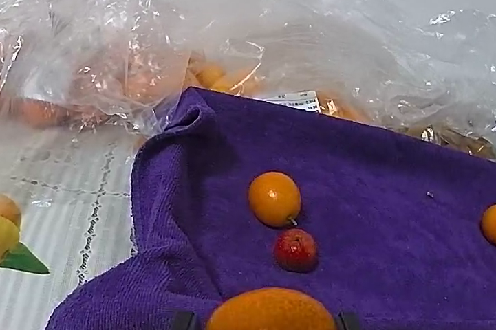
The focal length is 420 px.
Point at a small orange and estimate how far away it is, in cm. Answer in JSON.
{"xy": [274, 199], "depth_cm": 24.6}
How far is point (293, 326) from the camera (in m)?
0.106
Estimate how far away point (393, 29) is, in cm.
36.8
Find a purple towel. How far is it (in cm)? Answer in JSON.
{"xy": [382, 221], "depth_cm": 29.7}
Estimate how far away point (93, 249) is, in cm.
21.4
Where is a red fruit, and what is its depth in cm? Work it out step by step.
Pixel: (294, 249)
Opposite edges: (272, 250), (317, 250)
Size in the image = 317 − 272 = 45 px
Real size ≈ 2.4 cm
Distance from the camera = focal length × real size ÷ size in the image = 420 × 2.4 ÷ 45 = 22.4 cm
